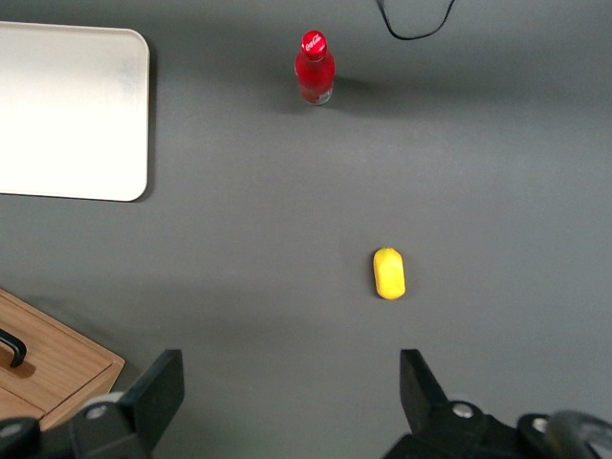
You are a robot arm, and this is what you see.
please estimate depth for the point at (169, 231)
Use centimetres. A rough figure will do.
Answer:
61 cm
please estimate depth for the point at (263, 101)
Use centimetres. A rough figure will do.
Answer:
58 cm
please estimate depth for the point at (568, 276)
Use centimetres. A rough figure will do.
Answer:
60 cm
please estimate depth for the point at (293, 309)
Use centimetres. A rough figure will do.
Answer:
61 cm
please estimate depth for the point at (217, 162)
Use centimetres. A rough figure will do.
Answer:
59 cm
